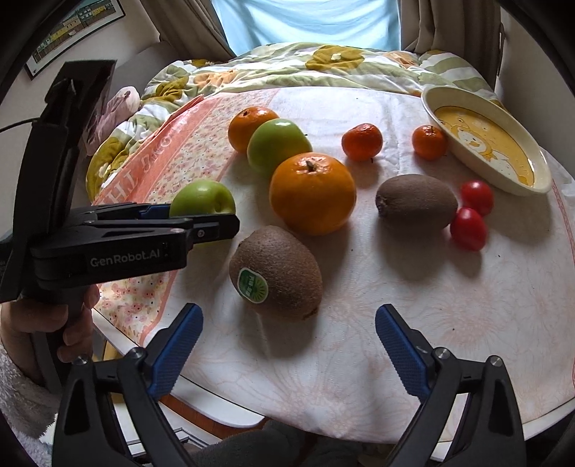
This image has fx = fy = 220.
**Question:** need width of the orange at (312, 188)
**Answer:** 5.8 cm

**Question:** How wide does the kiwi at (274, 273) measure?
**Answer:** 4.7 cm

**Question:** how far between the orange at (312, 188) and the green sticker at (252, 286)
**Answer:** 6.6 cm

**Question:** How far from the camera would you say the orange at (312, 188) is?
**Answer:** 12.7 cm

